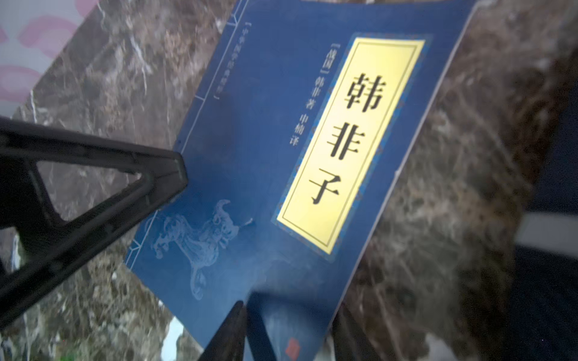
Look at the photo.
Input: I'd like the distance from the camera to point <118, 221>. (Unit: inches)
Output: 2.9 inches.
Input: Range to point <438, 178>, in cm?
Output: 9.2 centimetres.
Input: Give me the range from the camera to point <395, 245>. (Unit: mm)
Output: 95 millimetres.
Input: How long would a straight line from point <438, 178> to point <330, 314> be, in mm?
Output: 74 millimetres.
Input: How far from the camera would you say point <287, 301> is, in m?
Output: 0.091 metres.
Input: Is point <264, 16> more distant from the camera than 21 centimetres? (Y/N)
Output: N.
